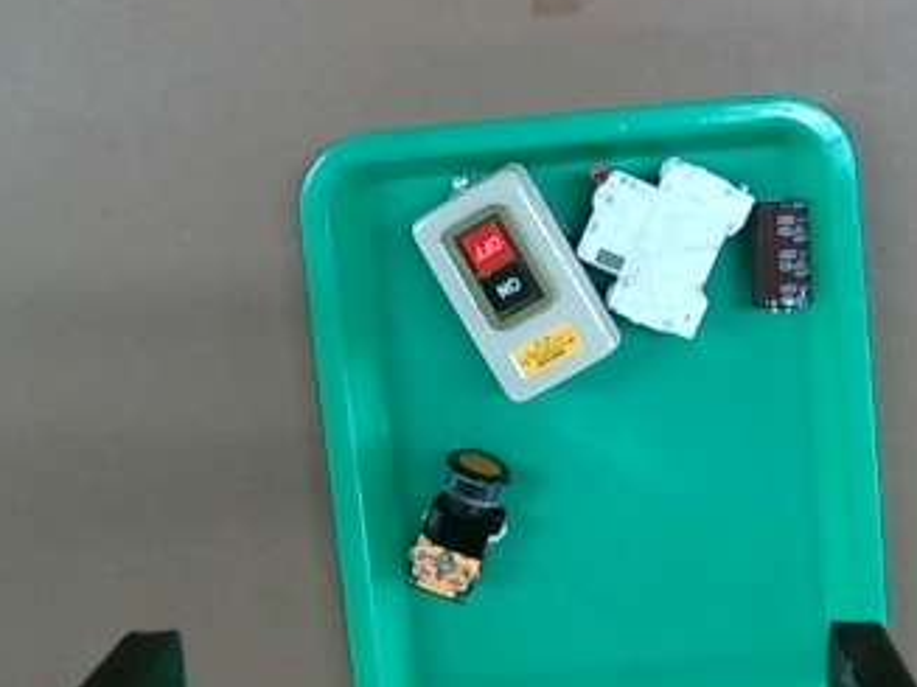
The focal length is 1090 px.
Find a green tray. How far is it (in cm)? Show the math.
Position in the image: (637, 637)
Edges: (329, 472), (873, 424)
Span in pixels = sqrt((873 - 329)^2 + (472 - 424)^2) = 546 px
True span: about 26.4 cm
Distance from the camera = focal length * true span / span in pixels = 1090 * 26.4 / 546 = 52.7 cm
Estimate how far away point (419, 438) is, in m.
0.55
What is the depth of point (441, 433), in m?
0.55
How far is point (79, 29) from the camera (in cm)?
53.5
